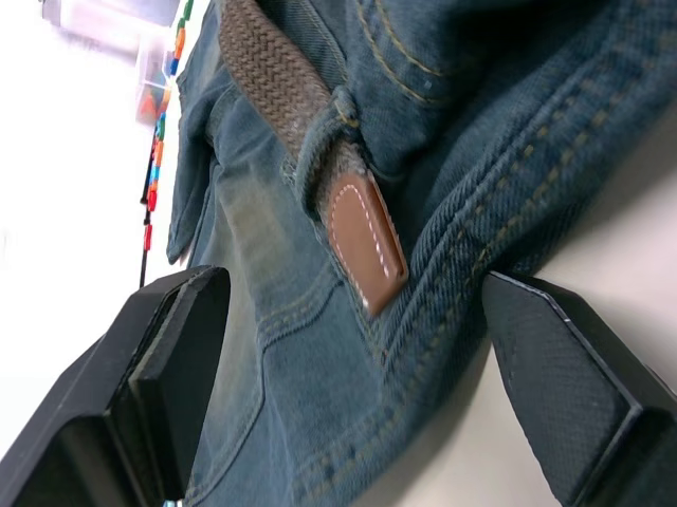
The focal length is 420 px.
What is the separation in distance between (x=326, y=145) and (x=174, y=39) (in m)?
0.748

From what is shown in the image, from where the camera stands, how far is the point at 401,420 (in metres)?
0.101

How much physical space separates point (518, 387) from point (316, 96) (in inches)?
3.80

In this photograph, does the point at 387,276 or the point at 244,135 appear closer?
the point at 387,276

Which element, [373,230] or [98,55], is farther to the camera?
[98,55]

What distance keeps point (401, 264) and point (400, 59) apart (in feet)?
0.149

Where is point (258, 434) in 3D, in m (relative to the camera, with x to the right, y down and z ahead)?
(-0.034, 0.078, 0.180)

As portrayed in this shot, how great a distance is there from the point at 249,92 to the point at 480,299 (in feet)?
0.361

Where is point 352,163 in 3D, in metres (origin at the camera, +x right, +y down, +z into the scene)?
(0.004, -0.023, 0.106)

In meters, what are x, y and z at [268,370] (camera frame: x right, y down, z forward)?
(-0.026, 0.044, 0.157)

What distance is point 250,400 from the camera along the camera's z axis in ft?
0.632

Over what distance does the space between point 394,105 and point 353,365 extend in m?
0.073

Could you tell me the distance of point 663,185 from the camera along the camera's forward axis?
0.233 ft

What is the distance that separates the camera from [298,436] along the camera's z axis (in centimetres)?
13.1

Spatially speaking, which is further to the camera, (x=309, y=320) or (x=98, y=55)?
(x=98, y=55)

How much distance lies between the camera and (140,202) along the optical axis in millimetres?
688

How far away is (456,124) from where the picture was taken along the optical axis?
3.74 inches

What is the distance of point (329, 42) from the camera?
0.451 ft

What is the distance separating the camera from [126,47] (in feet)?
2.444

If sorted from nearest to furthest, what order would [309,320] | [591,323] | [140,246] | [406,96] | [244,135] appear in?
[591,323] < [406,96] < [309,320] < [244,135] < [140,246]

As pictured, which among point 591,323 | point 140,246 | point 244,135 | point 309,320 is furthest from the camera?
point 140,246

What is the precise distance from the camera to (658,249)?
0.071 meters

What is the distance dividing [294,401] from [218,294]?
64 millimetres
